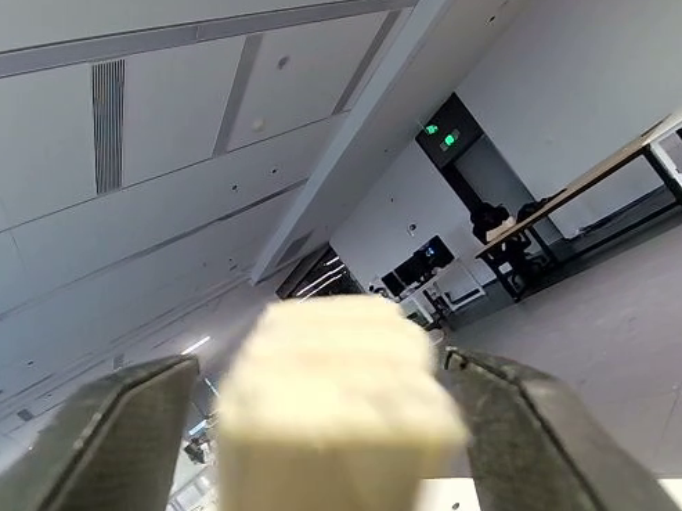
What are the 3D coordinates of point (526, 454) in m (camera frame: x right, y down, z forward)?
(0.029, 0.031, 0.063)

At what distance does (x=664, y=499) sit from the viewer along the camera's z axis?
0.164 feet

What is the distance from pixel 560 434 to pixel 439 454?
0.019 metres

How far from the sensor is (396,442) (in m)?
0.065

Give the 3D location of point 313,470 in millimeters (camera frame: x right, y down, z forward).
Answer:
(-5, 35, 65)

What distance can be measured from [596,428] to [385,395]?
1.30 inches

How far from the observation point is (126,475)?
0.064 meters

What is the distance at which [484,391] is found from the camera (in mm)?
75

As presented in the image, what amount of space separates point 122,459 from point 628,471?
0.075m

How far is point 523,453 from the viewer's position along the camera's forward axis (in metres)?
0.063

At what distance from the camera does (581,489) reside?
0.052 m

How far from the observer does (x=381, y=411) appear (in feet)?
0.227

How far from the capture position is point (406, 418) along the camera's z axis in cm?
6.8

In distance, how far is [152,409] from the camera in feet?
0.243

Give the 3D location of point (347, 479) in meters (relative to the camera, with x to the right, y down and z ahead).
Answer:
(0.001, 0.037, 0.065)
